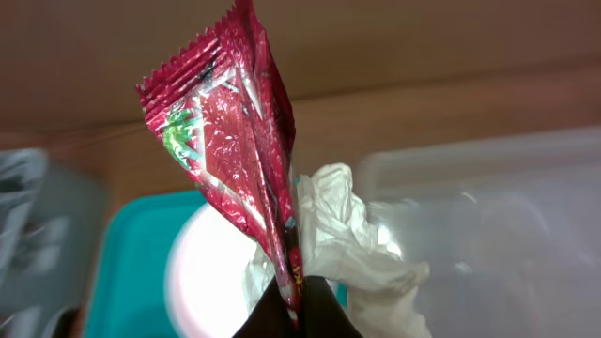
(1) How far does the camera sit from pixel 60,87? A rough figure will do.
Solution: 40 centimetres
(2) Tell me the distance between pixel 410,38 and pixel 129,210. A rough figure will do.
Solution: 41 centimetres
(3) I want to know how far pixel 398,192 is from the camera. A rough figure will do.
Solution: 36 centimetres
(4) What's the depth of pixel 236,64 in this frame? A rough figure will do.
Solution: 8 centimetres
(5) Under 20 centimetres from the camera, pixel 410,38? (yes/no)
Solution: no
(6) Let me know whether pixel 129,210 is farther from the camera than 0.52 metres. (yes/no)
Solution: no
